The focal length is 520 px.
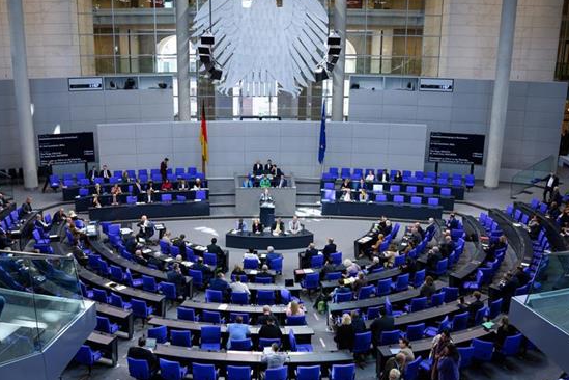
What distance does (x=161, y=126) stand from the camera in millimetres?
19529

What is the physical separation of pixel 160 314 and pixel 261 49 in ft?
35.4

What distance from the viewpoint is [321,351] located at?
9559 mm

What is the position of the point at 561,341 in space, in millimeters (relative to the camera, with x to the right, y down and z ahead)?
(3414, 1859, 6727)

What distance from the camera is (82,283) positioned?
10763 mm

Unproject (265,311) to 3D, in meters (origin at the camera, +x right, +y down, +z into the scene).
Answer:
(-0.33, 2.11, 9.18)

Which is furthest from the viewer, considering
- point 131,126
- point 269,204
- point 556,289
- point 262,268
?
point 131,126

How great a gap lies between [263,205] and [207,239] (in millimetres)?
1966

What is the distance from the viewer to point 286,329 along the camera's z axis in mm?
9299

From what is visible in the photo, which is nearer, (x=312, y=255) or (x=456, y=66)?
(x=312, y=255)

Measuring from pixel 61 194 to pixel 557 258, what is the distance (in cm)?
1679

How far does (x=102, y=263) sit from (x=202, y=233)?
189 inches

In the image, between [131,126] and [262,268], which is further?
[131,126]

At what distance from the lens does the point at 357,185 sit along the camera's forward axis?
731 inches

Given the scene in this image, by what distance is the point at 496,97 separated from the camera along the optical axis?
20.0m

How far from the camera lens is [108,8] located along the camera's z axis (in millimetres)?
20874

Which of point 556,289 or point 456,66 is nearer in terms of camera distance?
point 556,289

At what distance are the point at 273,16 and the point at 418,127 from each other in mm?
6804

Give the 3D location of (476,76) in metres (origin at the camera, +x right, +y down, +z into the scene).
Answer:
(7.83, -4.66, 21.67)

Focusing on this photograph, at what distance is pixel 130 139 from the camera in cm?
1928

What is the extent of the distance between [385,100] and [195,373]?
52.2 ft

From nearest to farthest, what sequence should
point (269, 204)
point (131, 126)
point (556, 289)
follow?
point (556, 289), point (269, 204), point (131, 126)

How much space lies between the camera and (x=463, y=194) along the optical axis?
19282 millimetres
